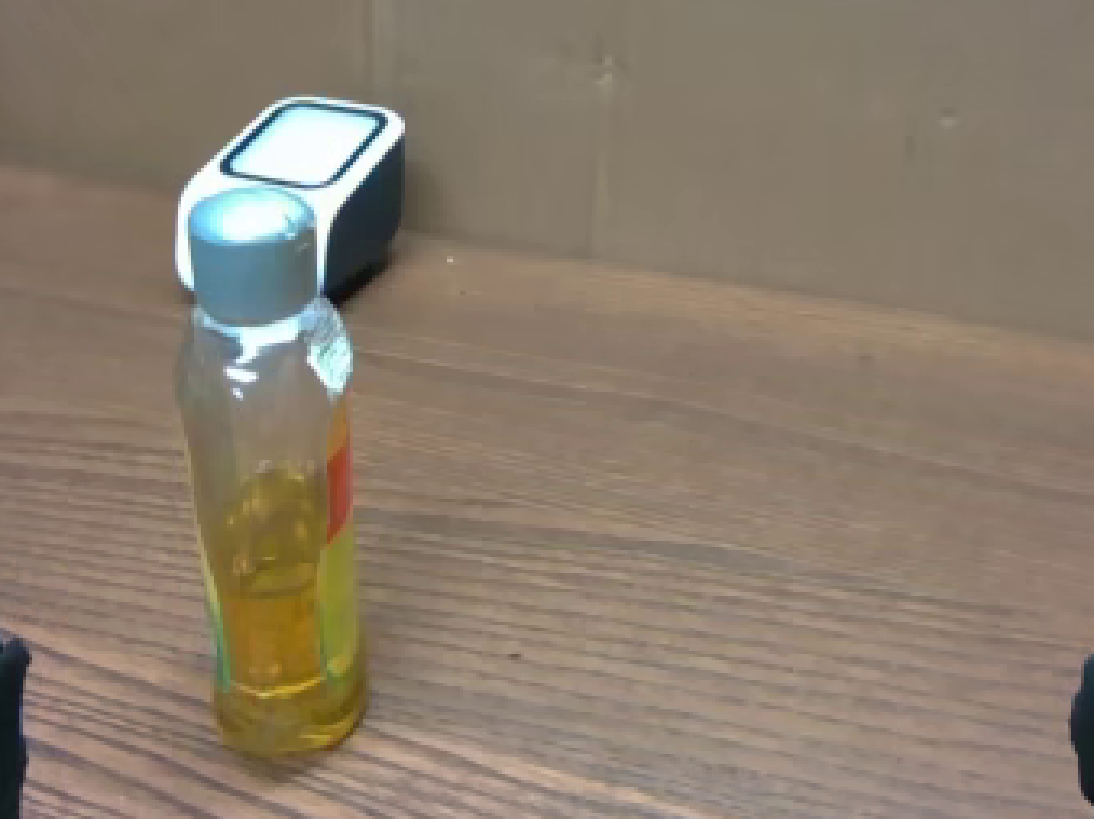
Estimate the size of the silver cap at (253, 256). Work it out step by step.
Real size ≈ 3.3 cm
Endpoints: (249, 188), (258, 321)
Size in the image = √((258 - 249)² + (321 - 188)²) = 133 px
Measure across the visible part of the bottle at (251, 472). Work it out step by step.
Real size ≈ 4.0 cm
Endpoints: (192, 475), (347, 468)
Size in the image = √((347 - 192)² + (475 - 468)²) = 155 px
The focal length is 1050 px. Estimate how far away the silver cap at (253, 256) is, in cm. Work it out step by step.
Distance from the camera = focal length · real size / size in the image = 1050 · 3.3 / 133 = 26.1 cm
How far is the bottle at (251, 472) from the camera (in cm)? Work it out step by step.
Distance from the camera = focal length · real size / size in the image = 1050 · 4.0 / 155 = 27.1 cm
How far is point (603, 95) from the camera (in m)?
0.619
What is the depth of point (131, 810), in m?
0.288
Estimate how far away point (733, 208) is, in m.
0.624
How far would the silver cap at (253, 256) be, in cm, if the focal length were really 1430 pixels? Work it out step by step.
Distance from the camera = focal length · real size / size in the image = 1430 · 3.3 / 133 = 35.5 cm
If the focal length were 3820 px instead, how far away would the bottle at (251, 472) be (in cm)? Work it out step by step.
Distance from the camera = focal length · real size / size in the image = 3820 · 4.0 / 155 = 98.6 cm
